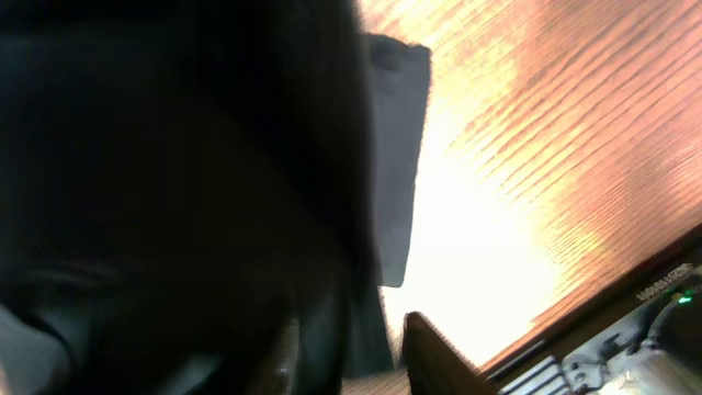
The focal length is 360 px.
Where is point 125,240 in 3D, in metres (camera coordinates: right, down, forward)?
(-0.109, 0.020, 0.171)

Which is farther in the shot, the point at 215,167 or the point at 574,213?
the point at 574,213

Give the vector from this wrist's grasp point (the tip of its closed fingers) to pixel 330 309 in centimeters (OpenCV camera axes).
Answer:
(-1.2, 3.6, 12.7)

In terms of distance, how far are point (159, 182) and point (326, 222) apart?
8.3 cm

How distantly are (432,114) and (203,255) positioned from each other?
14.1 cm

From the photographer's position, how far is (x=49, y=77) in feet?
0.457

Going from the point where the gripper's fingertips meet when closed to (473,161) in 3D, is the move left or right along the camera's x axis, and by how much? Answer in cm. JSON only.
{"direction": "right", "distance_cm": 7.2}

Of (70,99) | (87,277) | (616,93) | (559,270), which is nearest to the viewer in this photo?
(70,99)

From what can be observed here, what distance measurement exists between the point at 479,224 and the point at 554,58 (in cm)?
10.5

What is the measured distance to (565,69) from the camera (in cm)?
20.0

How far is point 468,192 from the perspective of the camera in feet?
0.716

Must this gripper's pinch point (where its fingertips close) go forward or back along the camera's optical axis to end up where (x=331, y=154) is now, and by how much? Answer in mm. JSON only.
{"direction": "forward", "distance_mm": 83}

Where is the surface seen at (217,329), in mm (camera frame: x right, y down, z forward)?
(-78, 76, 205)

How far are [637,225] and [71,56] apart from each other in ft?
1.193

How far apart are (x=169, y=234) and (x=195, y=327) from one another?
0.061 m

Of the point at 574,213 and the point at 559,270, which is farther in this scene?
the point at 559,270

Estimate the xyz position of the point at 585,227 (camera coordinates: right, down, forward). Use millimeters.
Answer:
(169, 21, 257)

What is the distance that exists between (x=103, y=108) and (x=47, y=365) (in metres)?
0.141

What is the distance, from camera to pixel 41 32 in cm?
13.3

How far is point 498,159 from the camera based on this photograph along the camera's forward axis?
0.702 feet

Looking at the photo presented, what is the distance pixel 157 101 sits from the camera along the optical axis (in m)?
0.152

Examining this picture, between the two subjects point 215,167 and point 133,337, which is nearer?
point 215,167

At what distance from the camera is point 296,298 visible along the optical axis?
210 mm

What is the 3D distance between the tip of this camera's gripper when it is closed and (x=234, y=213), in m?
0.105

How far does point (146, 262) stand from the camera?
0.177 m

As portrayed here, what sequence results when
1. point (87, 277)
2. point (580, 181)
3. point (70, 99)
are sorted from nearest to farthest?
point (70, 99) → point (87, 277) → point (580, 181)

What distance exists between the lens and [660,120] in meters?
0.233
